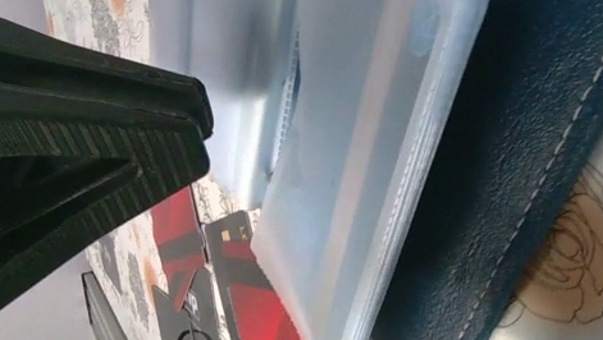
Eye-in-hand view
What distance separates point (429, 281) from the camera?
Roughly 10.8 centimeters.
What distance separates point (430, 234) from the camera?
Roughly 10.5 centimeters.
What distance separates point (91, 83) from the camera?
Roughly 13.3 centimeters.
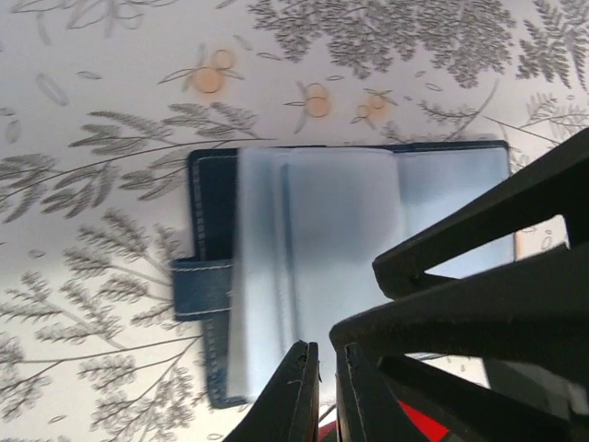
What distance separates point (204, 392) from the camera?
Roughly 16.5 centimeters.
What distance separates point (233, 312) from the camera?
Roughly 15.2 centimeters.
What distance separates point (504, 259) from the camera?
Roughly 20.6 centimeters.
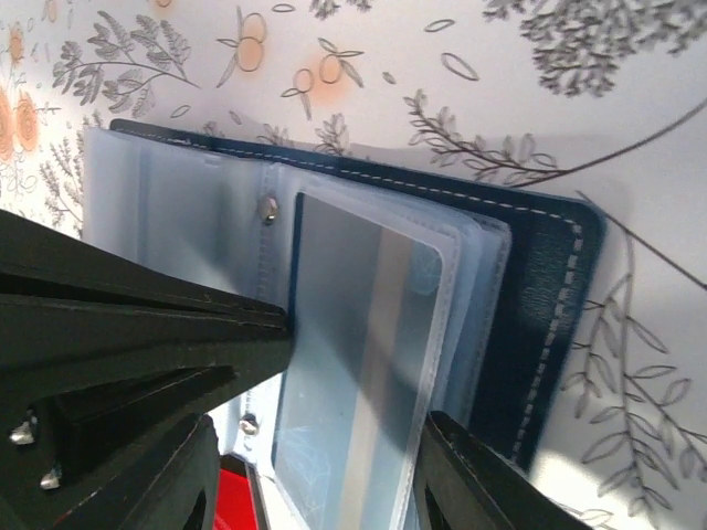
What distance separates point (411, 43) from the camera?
Roughly 10.1 centimeters.
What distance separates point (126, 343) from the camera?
Roughly 9.5 centimeters.
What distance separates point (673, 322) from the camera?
Roughly 8.2 centimeters.
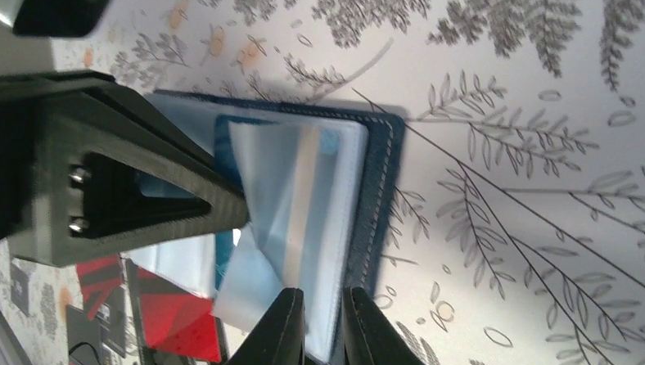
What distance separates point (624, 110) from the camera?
Roughly 8.6 centimeters.
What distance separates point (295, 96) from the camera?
Roughly 15.2 centimeters.
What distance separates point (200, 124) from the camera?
Roughly 17.3 centimeters.
